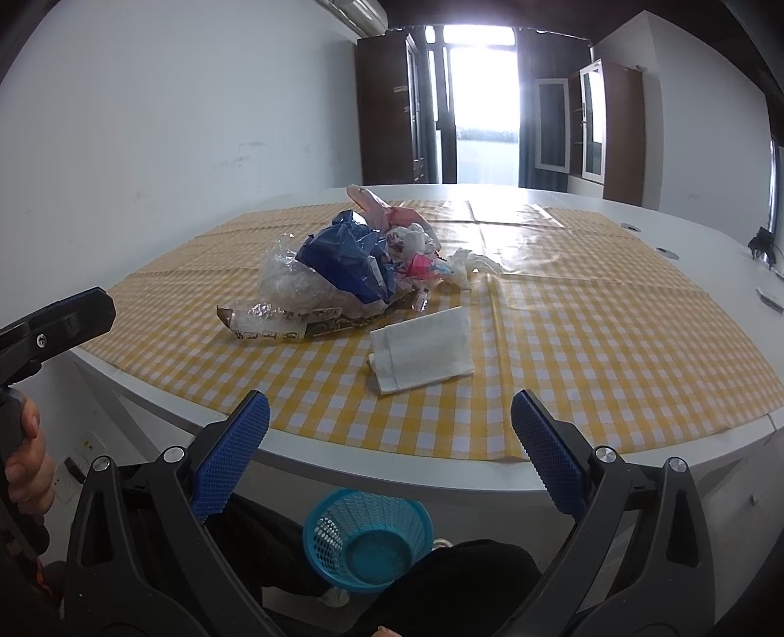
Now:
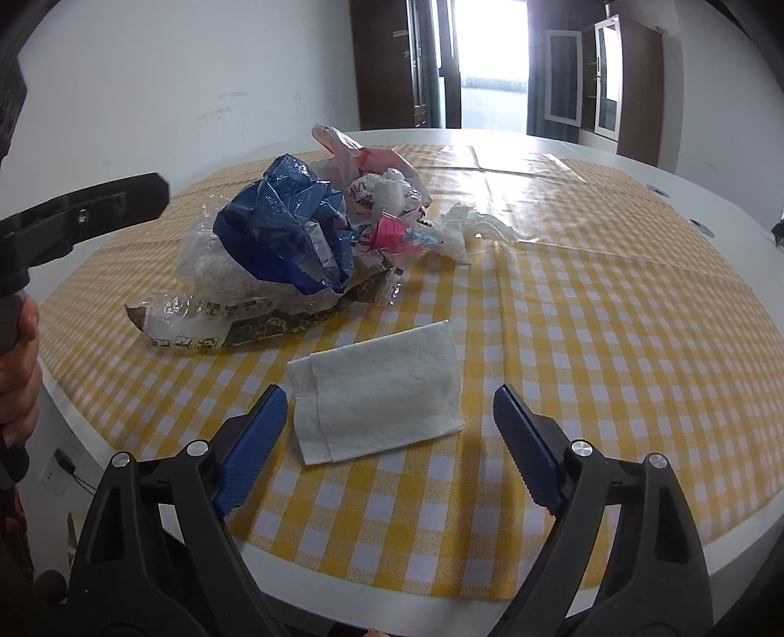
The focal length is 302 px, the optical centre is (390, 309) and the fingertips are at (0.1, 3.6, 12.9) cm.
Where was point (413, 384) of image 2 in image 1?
[445, 340]
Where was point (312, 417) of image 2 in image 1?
[387, 361]
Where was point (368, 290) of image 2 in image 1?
[407, 301]
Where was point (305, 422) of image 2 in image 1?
[383, 365]
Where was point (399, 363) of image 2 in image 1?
[437, 329]
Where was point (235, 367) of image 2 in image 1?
[316, 349]
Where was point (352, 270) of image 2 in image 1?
[395, 290]
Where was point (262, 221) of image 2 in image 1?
[344, 252]
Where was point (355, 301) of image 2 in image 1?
[397, 309]
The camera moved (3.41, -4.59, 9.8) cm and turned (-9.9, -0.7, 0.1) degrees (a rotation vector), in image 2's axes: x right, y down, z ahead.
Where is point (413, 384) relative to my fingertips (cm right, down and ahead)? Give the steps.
Match in image 1: (445, 340)
Lens distortion: small
With the camera's turn undone = (445, 340) rotated by (9.9, 0.7, -0.1) degrees = (449, 288)
Shift in y = 288 - 384 = -96 px
Pixels from centre = 288 - 309 = -21 px
Depth = (focal length * move down - pixels from centre * move ahead) / shift = (302 * (-4.59) - (-21) * 9.8) / (-96) = (-1386.18 - (-205.8)) / (-96) = -1180.38 / (-96) = 12.3 cm
Right of the camera = (x - centre x) * depth / focal length = (413 - 390) * 12.3 / 302 = 0.9 cm
Down from the camera = (y - centre y) * depth / focal length = (384 - 309) * 12.3 / 302 = 3.1 cm
From the fingertips = (right, down, depth) - fingertips = (0.9, 3.1, 12.3) - (0.1, 3.6, 12.9) = (0.8, -0.5, -0.6) cm
Between the fingers? yes
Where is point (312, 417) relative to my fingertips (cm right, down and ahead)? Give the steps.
Match in image 1: (387, 361)
Lens distortion: small
With the camera's turn undone = (387, 361) rotated by (9.9, 0.7, -0.1) degrees = (391, 308)
Shift in y = 308 - 417 = -109 px
Pixels from centre = 308 - 309 = -1 px
Depth = (focal length * move down - pixels from centre * move ahead) / shift = (302 * (-4.59) - (-1) * 9.8) / (-109) = (-1386.18 - (-9.8)) / (-109) = -1376.38 / (-109) = 12.6 cm
Right of the camera ≈ -3.5 cm
Down from the camera ≈ 4.9 cm
From the fingertips = (right, down, depth) - fingertips = (-3.5, 4.9, 12.6) - (0.1, 3.6, 12.9) = (-3.6, 1.3, -0.3) cm
Between the fingers? maybe
